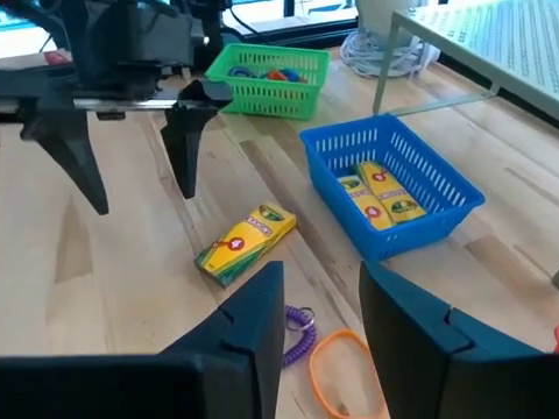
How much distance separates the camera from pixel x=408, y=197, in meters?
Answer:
0.370
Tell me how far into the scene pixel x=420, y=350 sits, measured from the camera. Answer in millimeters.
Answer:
67
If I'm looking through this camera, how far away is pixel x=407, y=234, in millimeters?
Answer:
305
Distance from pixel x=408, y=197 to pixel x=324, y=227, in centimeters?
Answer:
8.9
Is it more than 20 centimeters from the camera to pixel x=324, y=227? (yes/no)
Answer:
yes
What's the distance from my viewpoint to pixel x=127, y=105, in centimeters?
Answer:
29.4
